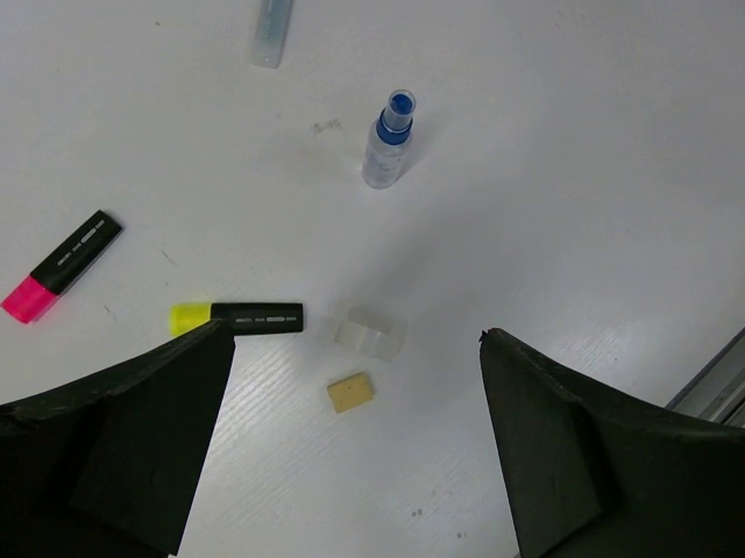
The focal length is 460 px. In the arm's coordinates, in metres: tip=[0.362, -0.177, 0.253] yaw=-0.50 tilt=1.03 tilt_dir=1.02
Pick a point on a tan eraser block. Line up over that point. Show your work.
Tan eraser block: at (350, 392)
Going straight down, the gripper lands at: (342, 343)
Error right in the picture: about 0.007 m
Error up in the picture: about -0.040 m
Picture right, in the arm's axes = (cos(yaw), sin(yaw)) = (cos(-0.50), sin(-0.50)) = (0.878, -0.479)
Picture up, in the arm's axes = (-sin(yaw), cos(yaw)) = (0.479, 0.878)
Move = error right * picture right + error up * picture up = 0.007 * (0.878, -0.479) + (-0.040) * (0.479, 0.878) = (-0.013, -0.038) m
Goal = tip + move = (0.362, -0.177) + (-0.013, -0.038) = (0.349, -0.215) m
Length of the move = sqrt((-0.013)^2 + (-0.038)^2) = 0.040 m
Already lined up (within 0.02 m)? 0.040 >= 0.02, so no
